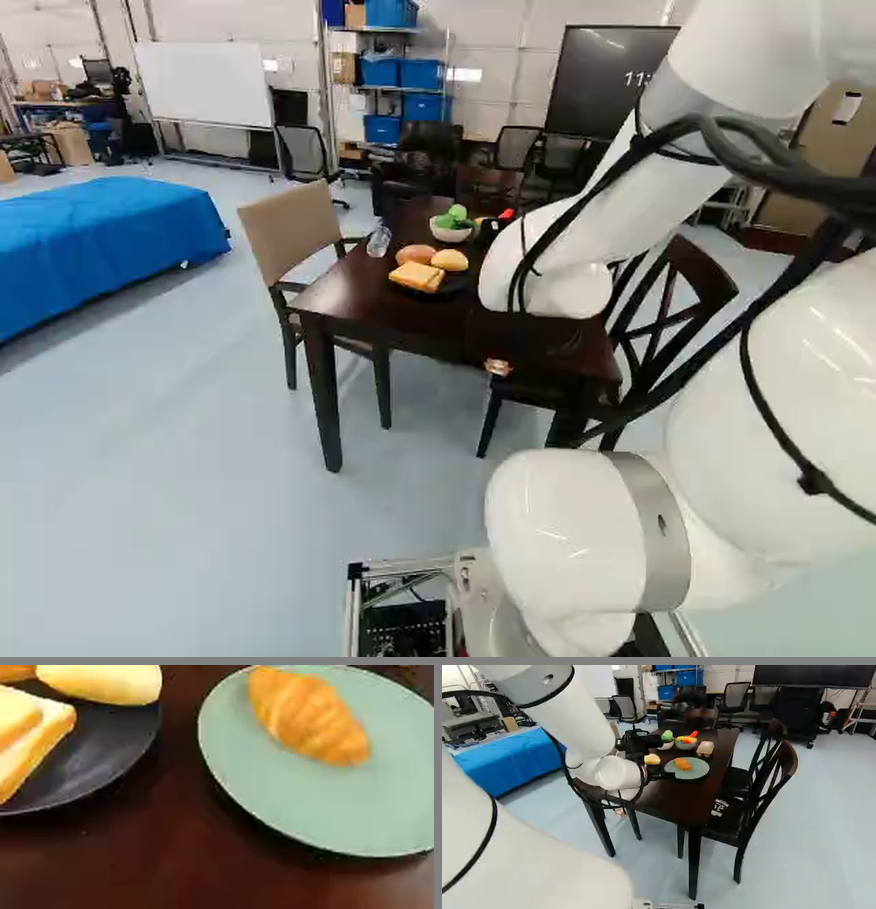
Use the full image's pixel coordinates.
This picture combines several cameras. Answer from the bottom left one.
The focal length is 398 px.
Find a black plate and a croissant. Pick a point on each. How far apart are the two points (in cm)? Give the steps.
Black plate: at (100, 764), depth ≈ 33.8 cm
Croissant: at (311, 719), depth ≈ 35.3 cm
Difference in the image plane ≈ 18.8 cm
Depth difference = 35.3 - 33.8 = 1.5 cm
Distance = sqrt(difference in the image plane^2 + depth difference^2) = sqrt(18.8^2 + 1.5^2) = 18.9 cm
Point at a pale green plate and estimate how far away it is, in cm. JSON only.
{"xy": [413, 789], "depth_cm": 35.4}
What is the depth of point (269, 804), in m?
0.323
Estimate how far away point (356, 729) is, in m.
0.355
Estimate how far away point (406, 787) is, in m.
0.355
